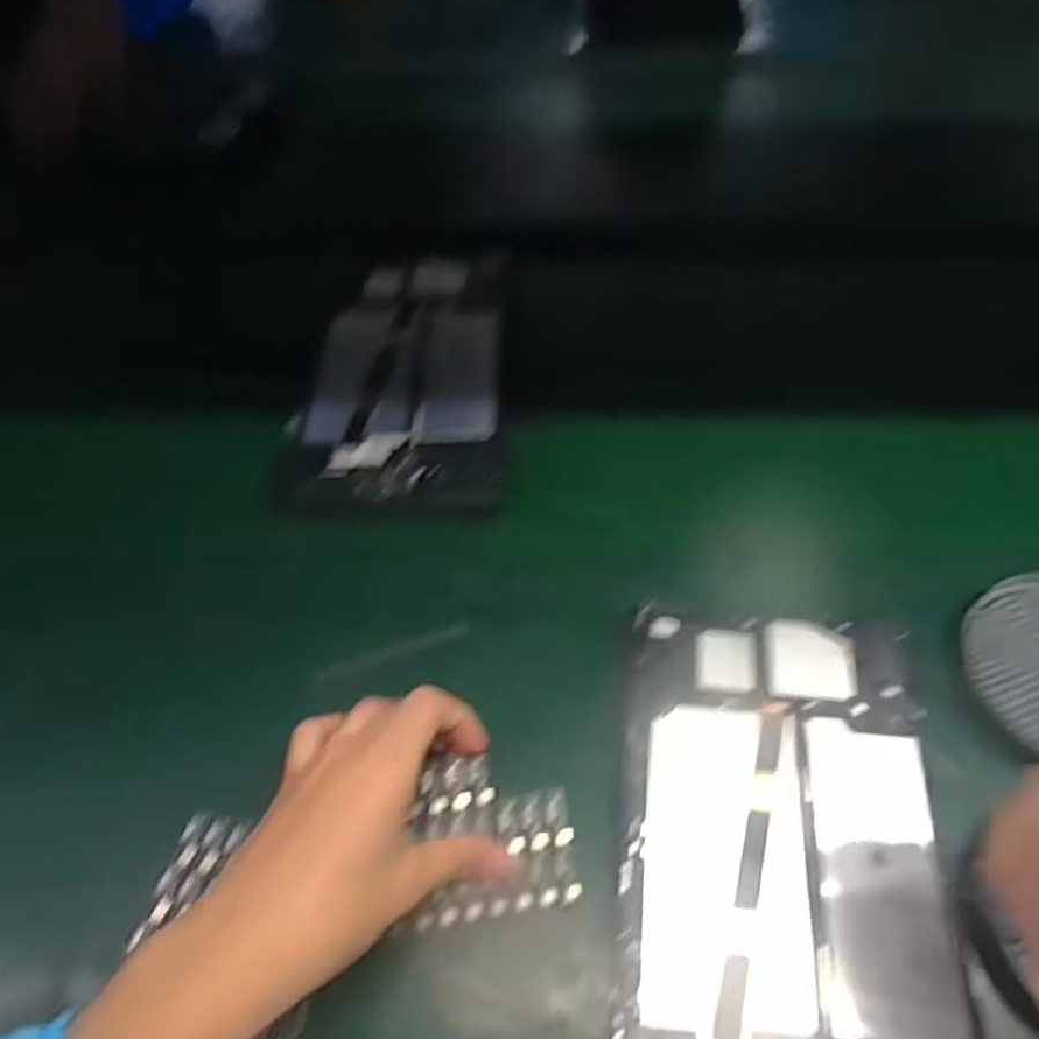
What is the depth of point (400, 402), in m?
0.569
